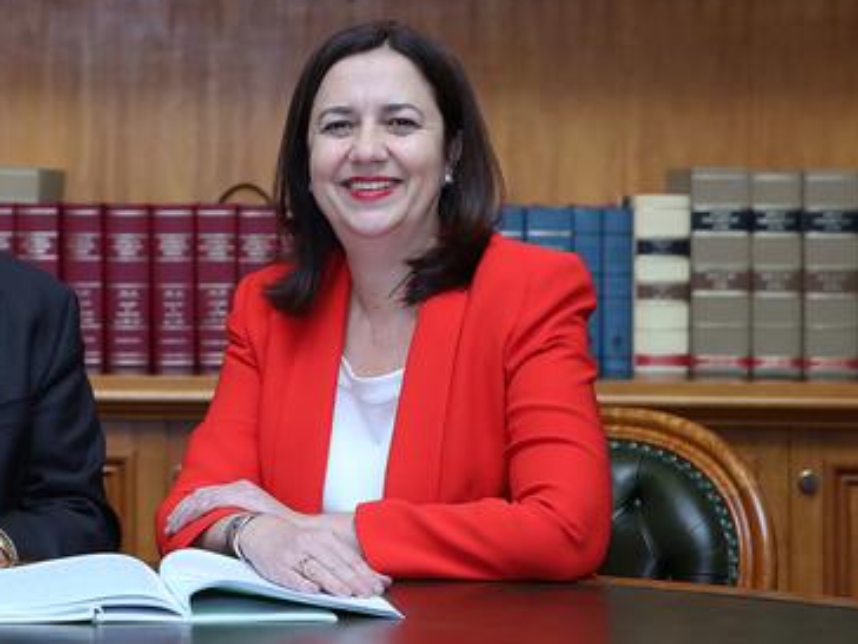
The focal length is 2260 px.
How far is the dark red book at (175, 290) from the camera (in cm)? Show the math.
Edges: (172, 206), (172, 373)
Real size ≈ 28.6 cm
Size in the image = 373 − 206 = 167 px
Depth = focal length × real size / size in the image = 2260 × 28.6 / 167 = 387.0 cm
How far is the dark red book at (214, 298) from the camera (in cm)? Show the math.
Edges: (216, 204), (216, 372)
Real size ≈ 28.6 cm
Size in the image = 372 − 204 = 168 px
Depth = focal length × real size / size in the image = 2260 × 28.6 / 168 = 384.7 cm
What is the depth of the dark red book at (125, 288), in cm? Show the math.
Edges: (127, 204), (129, 372)
Real size ≈ 28.6 cm
Size in the image = √((129 − 127)² + (372 − 204)²) = 168 px
Depth = focal length × real size / size in the image = 2260 × 28.6 / 168 = 384.7 cm
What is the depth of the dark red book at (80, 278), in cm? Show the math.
Edges: (90, 204), (91, 370)
Real size ≈ 28.2 cm
Size in the image = √((91 − 90)² + (370 − 204)²) = 166 px
Depth = focal length × real size / size in the image = 2260 × 28.2 / 166 = 383.9 cm
